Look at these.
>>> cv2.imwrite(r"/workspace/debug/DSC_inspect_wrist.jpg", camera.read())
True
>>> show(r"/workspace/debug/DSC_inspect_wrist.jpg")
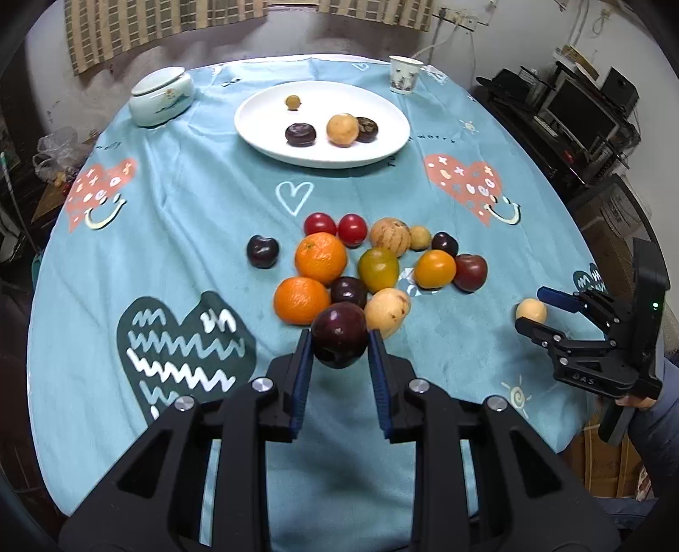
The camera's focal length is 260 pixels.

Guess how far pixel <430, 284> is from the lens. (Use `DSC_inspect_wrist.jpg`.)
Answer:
Roughly 23.7 centimeters.
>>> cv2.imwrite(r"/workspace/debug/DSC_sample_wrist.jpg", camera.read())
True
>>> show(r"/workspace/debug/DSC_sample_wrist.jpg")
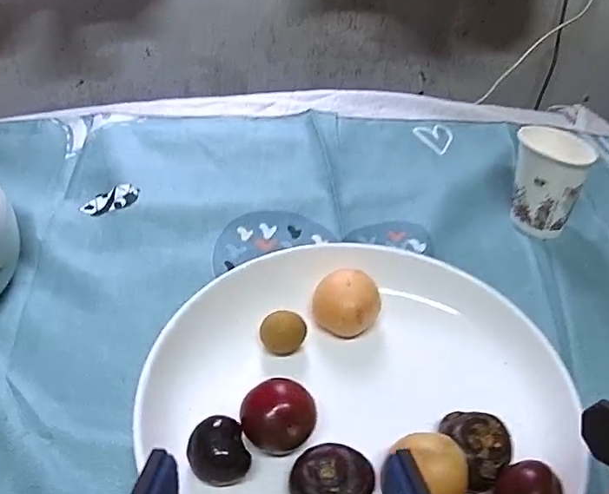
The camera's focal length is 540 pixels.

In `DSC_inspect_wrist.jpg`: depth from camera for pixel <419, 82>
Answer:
Roughly 51.9 centimeters.
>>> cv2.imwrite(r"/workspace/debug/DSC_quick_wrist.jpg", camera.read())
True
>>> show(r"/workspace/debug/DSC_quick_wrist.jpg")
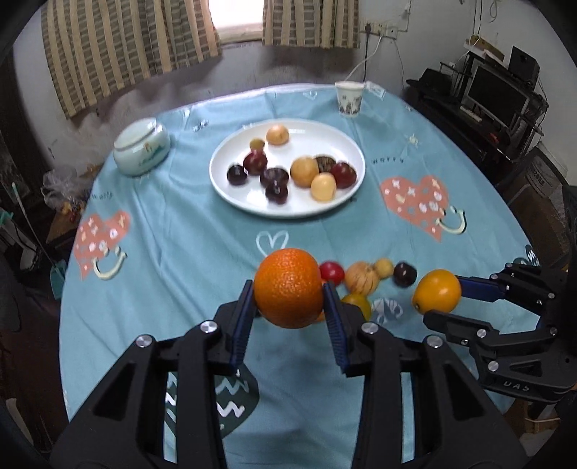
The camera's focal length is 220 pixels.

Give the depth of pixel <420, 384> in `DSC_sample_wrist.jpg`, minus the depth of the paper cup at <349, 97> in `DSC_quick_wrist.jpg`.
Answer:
-12.7 centimeters.
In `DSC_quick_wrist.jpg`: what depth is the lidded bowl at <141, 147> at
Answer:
Roughly 34.3 centimeters.
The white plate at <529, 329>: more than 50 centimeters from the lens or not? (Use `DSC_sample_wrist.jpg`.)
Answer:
No.
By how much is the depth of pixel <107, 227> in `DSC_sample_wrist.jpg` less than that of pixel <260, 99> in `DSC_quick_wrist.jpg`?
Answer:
13.8 centimeters.
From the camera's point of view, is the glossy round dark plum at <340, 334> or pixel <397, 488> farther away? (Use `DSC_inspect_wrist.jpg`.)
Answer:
Pixel <397, 488>.
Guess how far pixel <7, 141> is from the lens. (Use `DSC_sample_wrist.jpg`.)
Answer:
Roughly 49.2 centimeters.
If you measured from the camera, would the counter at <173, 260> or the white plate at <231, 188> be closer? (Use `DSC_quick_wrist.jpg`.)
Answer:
The counter.
